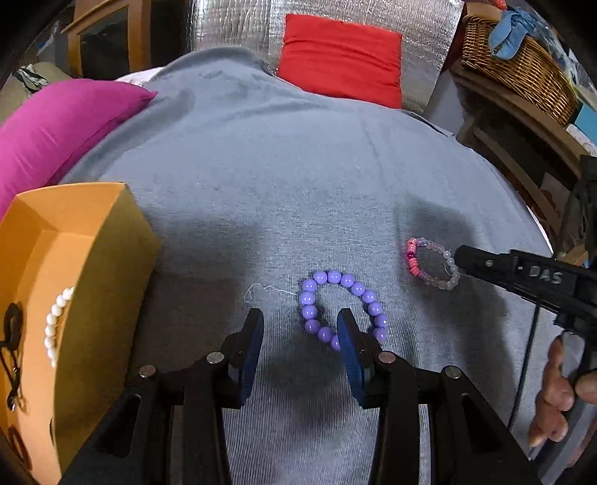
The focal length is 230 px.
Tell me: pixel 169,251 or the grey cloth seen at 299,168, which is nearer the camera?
pixel 169,251
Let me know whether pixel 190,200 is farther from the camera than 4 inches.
yes
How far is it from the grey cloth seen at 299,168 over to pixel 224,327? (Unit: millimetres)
173 millimetres
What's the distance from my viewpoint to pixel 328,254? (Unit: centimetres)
16.8 centimetres
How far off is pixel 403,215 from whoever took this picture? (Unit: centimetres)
20.5 centimetres
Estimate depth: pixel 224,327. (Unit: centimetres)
13.0 centimetres
